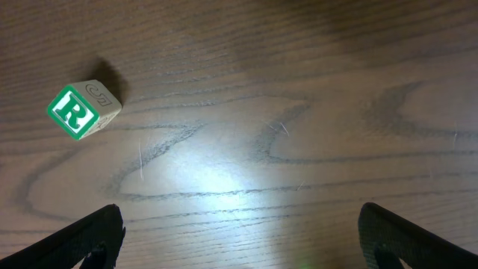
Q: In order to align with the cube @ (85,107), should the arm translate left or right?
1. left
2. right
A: 1.
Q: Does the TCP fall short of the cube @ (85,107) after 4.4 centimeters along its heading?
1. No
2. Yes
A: 2.
